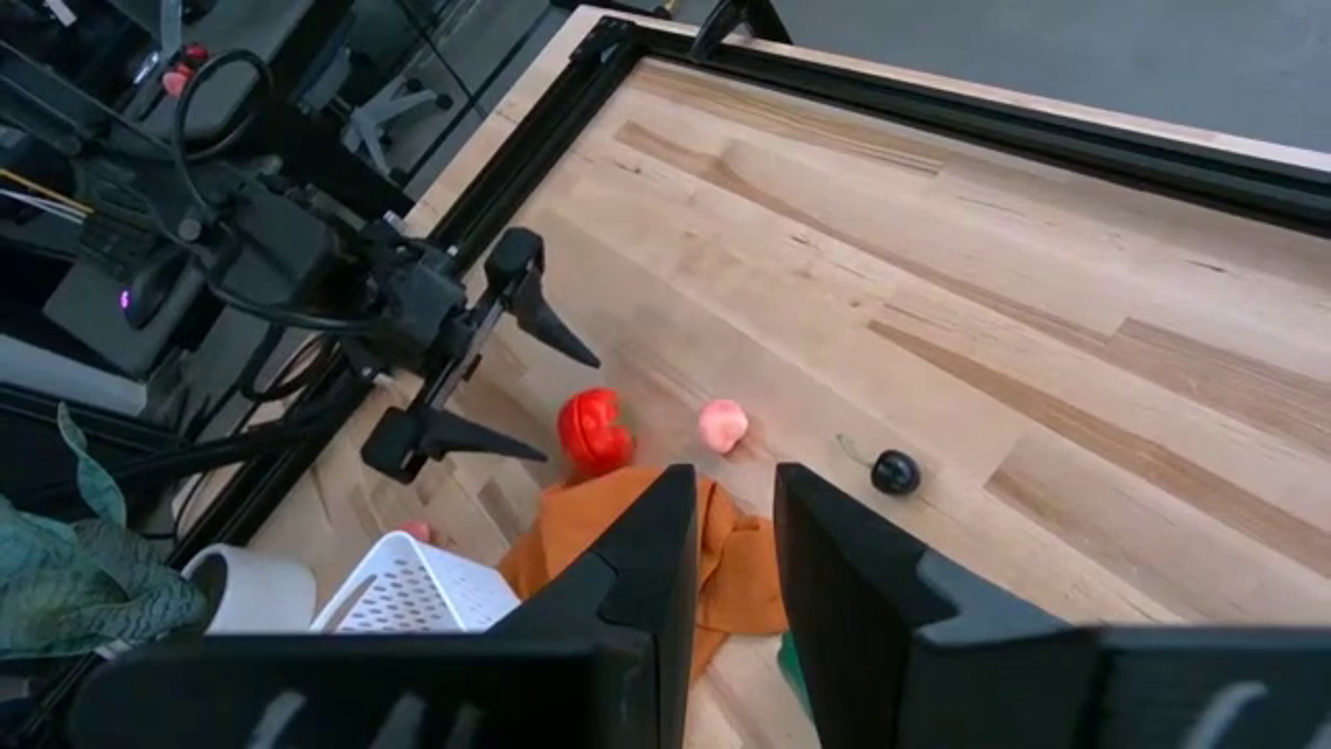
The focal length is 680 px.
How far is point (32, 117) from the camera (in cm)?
37.4
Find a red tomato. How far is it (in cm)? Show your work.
Pixel: (593, 437)
Edge pixels: (563, 443), (616, 424)
Span in the image = sqrt((616 - 563)**2 + (443 - 424)**2) = 56 px
Actual span ~ 3.8 cm
Depth = focal length * actual span / span in the image = 680 * 3.8 / 56 = 46.1 cm
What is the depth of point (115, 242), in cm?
105.8
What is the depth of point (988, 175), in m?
0.418
